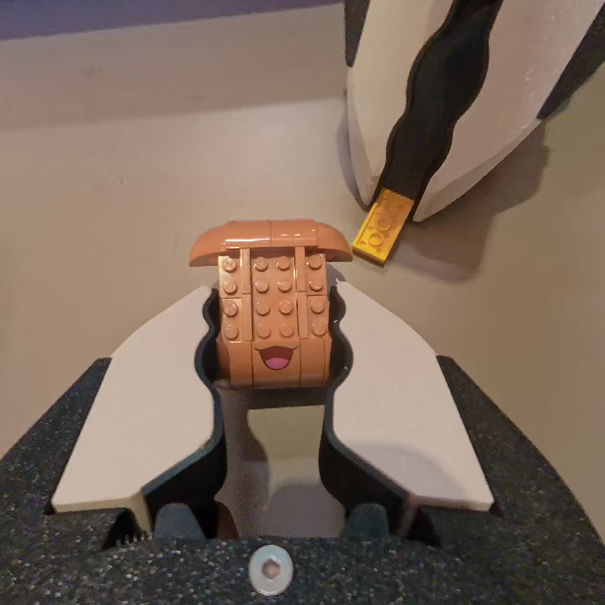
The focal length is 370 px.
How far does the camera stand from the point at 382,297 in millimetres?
171

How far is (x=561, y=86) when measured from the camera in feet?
0.425

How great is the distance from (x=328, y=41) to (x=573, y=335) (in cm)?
18.8

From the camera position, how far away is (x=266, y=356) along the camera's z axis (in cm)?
12.2

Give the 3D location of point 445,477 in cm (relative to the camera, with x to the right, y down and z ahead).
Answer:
(2.5, 3.1, 6.7)

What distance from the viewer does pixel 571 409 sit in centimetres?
15.8

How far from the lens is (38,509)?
0.056 m

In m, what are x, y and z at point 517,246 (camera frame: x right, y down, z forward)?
(0.095, -0.024, 0.177)

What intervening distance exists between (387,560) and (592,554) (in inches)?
1.25

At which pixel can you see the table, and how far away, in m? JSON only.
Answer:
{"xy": [71, 160], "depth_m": 0.188}

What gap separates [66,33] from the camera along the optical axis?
0.209 metres

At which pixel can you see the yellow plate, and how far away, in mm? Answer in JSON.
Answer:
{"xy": [378, 234], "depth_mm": 171}

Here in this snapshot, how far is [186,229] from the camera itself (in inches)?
7.03

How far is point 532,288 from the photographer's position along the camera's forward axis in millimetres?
172
